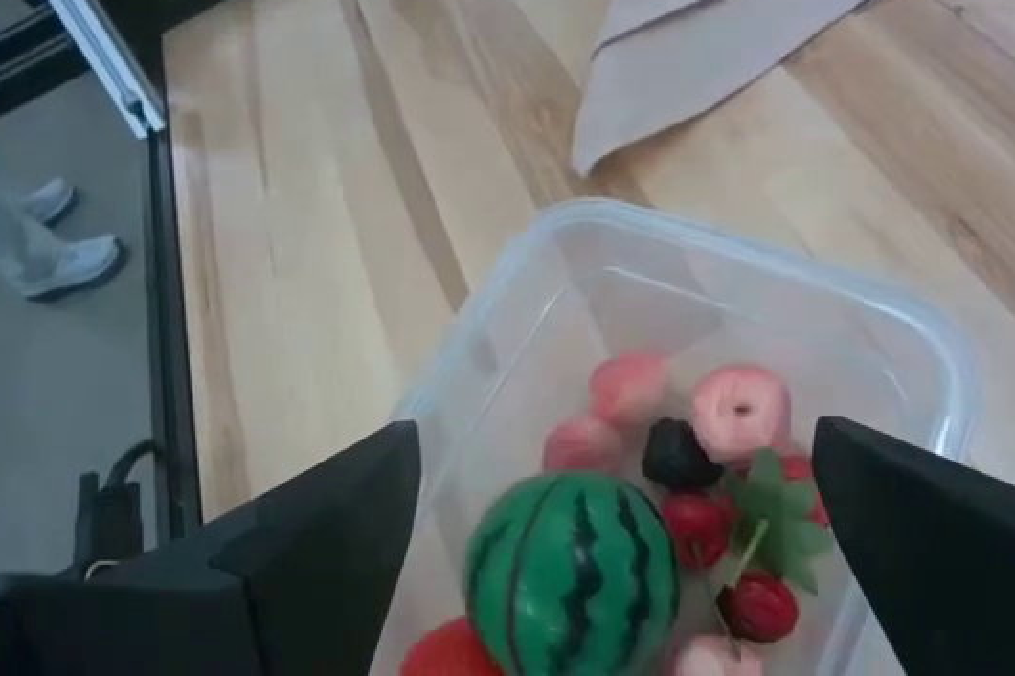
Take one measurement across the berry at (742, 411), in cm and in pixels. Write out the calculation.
Real span ≈ 2.7 cm
Opposite edges: (742, 364), (742, 460)
Span in pixels = 460 − 364 = 96 px
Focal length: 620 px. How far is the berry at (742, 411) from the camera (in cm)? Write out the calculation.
Distance = focal length × real span ÷ span in pixels = 620 × 2.7 ÷ 96 = 17.4 cm
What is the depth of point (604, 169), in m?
0.30
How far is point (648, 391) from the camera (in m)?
0.21
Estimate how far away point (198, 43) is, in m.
0.45
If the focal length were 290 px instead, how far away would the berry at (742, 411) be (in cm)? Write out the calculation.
Distance = focal length × real span ÷ span in pixels = 290 × 2.7 ÷ 96 = 8.2 cm
